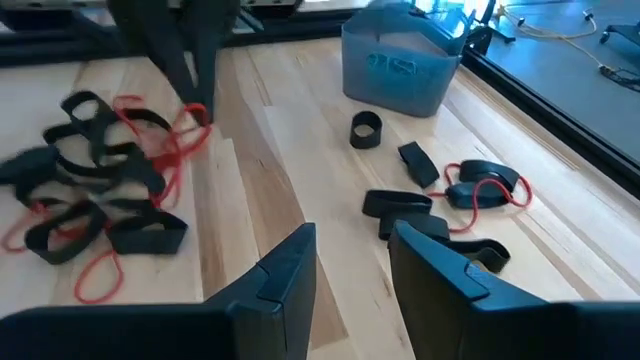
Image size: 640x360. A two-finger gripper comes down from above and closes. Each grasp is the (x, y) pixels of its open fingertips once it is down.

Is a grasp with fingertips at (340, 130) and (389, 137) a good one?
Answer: Yes

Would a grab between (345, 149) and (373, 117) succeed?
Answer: Yes

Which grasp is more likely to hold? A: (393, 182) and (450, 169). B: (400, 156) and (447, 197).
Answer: A

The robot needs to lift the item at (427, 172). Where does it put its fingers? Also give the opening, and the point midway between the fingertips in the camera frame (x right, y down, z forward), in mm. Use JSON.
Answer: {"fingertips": [[376, 156], [444, 168]], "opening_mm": 69, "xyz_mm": [85, -18, 327]}

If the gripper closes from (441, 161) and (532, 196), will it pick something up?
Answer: Yes

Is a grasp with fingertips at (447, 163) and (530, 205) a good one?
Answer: Yes

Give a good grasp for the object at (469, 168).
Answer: [[462, 158], [509, 216]]

